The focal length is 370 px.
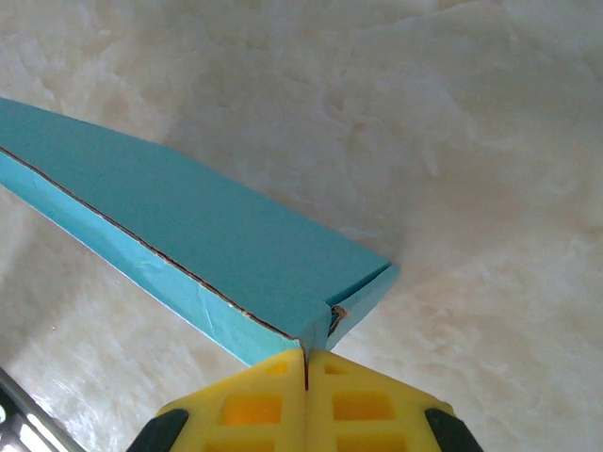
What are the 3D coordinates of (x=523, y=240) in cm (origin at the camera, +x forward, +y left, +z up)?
(19.4, -11.7, -0.6)

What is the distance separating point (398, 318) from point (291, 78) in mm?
167

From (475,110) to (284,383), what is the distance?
0.19 meters

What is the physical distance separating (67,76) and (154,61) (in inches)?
4.16

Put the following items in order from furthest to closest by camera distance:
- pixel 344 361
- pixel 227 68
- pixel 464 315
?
pixel 227 68 → pixel 464 315 → pixel 344 361

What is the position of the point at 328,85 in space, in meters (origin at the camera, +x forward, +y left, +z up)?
(0.233, -0.017, 0.091)

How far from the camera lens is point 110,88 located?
1.017 feet

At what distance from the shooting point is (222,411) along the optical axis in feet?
0.22

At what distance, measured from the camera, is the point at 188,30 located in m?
0.27

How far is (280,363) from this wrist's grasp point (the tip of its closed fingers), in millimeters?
14

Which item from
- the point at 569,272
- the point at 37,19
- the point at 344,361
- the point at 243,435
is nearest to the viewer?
the point at 243,435

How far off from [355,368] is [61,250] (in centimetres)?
35.8

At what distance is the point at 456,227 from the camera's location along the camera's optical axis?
207mm

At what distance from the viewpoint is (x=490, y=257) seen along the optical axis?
201 millimetres

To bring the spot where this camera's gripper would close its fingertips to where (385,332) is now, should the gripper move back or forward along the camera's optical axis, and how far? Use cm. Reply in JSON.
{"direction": "forward", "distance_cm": 13.4}

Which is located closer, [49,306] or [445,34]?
[445,34]

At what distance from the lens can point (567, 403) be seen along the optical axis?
0.624ft

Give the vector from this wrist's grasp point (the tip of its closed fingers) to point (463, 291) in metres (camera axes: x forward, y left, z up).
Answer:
(0.115, -0.090, 0.001)

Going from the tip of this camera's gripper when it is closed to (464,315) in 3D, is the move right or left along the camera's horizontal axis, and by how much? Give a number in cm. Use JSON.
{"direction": "right", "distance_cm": 9.1}

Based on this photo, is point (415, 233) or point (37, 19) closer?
point (415, 233)

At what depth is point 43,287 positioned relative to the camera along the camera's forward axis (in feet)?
1.18

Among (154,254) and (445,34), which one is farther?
(445,34)

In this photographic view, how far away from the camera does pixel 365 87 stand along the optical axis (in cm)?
22.3

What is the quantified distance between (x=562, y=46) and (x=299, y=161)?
6.00 inches

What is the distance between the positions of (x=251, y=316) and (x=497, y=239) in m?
0.16

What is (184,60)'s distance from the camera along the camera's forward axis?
10.90 inches

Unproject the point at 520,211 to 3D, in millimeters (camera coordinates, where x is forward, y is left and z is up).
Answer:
(194, -115, 10)
